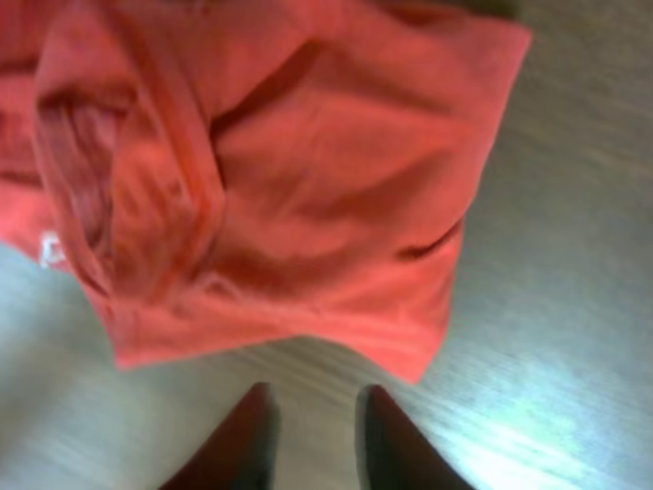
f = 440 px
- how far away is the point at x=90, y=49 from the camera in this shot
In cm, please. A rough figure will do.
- It's about 20 centimeters away.
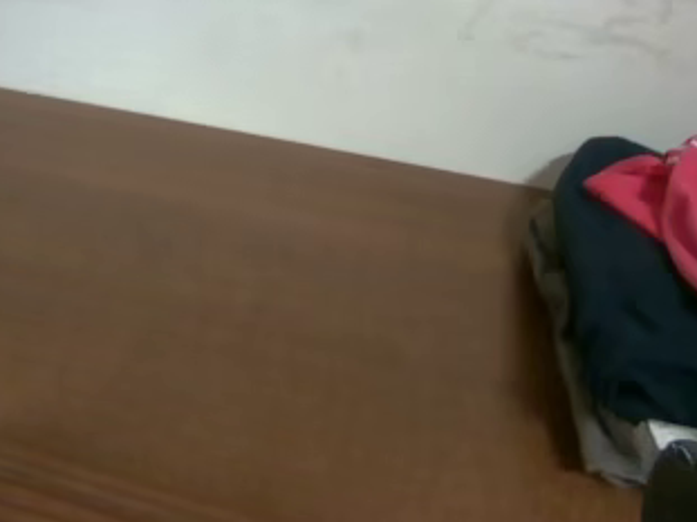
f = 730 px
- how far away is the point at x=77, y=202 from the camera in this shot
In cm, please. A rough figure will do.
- It's about 49 centimeters away.
